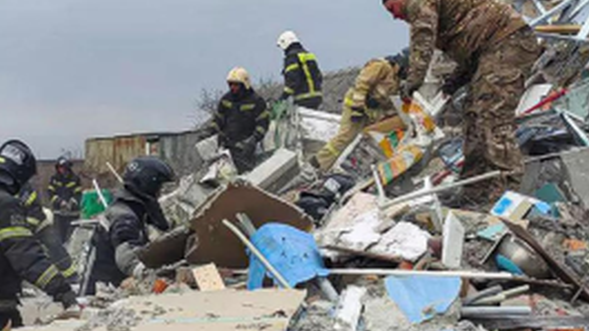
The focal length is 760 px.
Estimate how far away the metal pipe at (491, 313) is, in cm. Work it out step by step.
Edge pixels: (460, 312), (532, 312)
True span: about 37.2 cm
Span in the image = 532 - 460 = 72 px
Depth = focal length * true span / span in the image = 760 * 37.2 / 72 = 392.7 cm
